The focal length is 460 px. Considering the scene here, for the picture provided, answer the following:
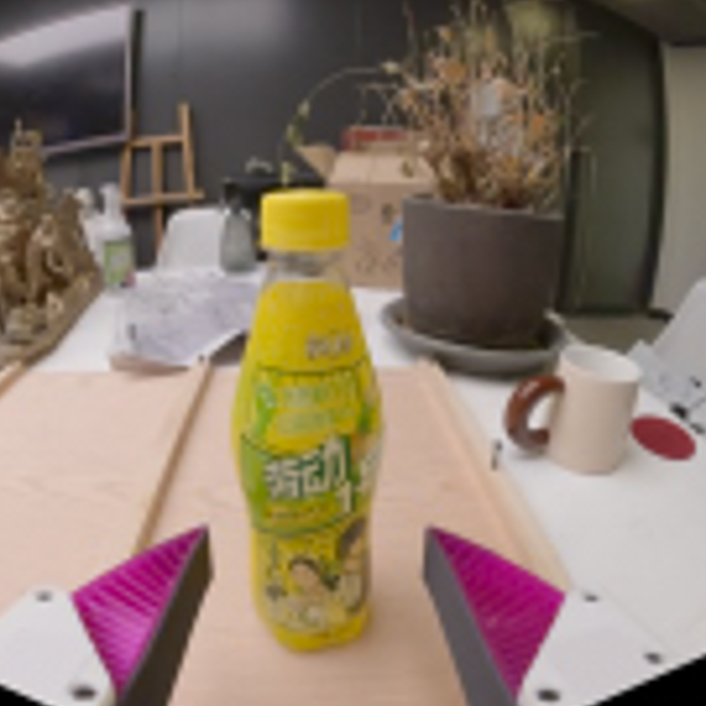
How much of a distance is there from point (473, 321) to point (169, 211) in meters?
2.285

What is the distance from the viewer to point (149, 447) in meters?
0.387

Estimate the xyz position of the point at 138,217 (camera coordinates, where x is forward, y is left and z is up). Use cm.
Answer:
(234.3, 121.6, 79.3)

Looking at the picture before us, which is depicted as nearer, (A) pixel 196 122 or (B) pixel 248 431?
(B) pixel 248 431

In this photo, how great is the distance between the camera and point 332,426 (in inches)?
6.36

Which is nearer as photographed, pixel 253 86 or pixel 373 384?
pixel 373 384

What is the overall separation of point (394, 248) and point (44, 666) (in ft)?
2.884

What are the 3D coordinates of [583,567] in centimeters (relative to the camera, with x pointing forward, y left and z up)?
(27.2, -16.9, -15.1)

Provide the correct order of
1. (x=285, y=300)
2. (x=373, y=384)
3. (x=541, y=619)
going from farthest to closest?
(x=373, y=384)
(x=285, y=300)
(x=541, y=619)

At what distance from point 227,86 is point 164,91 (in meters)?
0.357

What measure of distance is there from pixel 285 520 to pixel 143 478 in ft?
0.665

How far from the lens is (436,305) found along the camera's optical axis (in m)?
0.571

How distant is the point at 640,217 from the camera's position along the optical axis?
3.180 m

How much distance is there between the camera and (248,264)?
3.342ft

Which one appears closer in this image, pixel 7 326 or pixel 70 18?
pixel 7 326

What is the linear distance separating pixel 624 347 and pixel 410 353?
2908 mm

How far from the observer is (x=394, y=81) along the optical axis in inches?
92.53

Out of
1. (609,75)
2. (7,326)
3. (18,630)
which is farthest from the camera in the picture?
(609,75)

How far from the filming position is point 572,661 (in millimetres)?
71

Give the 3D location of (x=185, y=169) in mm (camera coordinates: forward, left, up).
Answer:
(2233, 893, 1006)

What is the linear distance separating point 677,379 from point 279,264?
4.652 ft

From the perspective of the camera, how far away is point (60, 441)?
37.6 cm

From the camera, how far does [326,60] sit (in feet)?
7.258
